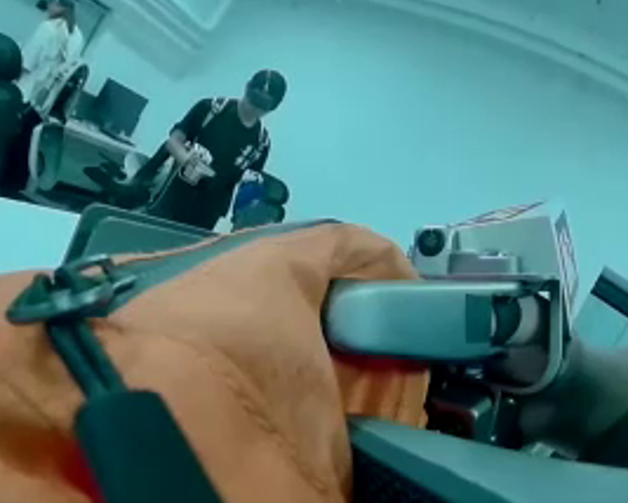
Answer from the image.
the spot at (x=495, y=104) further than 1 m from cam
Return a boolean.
True
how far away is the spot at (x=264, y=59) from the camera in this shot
The spot at (x=264, y=59) sits about 2.77 m away.
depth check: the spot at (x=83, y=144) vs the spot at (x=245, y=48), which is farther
The more distant is the spot at (x=245, y=48).
